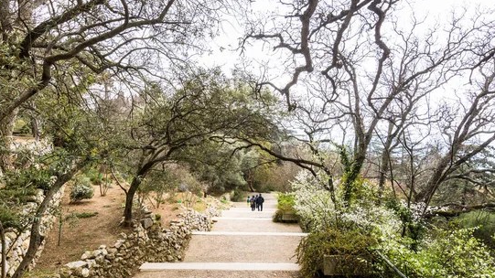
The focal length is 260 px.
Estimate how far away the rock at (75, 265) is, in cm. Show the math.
Edge pixels: (66, 267), (87, 263)
Physical span: about 35.7 cm
Apparent span = sqrt((87 - 66)^2 + (267 - 263)^2) = 21 px
Distance = focal length * physical span / apparent span = 260 * 35.7 / 21 = 442.0 cm
